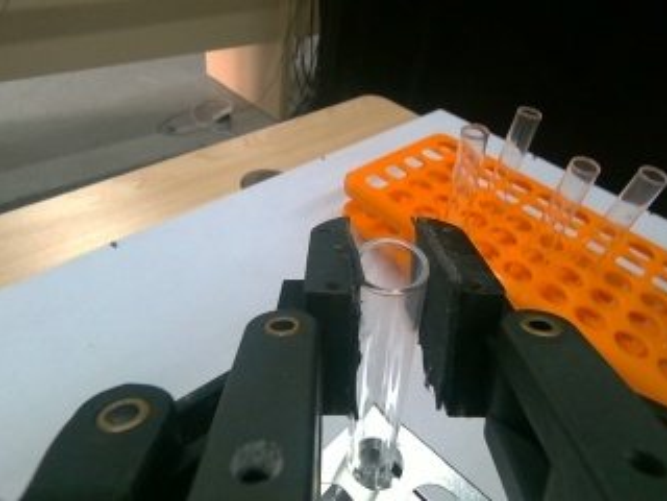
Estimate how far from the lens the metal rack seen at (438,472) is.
Roughly 146 mm.
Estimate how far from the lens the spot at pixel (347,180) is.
Roughly 317 mm.
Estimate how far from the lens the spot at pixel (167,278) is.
Roughly 291 mm.
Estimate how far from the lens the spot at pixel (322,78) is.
Roughly 1385 mm.
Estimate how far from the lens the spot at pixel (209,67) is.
Roughly 2099 mm.
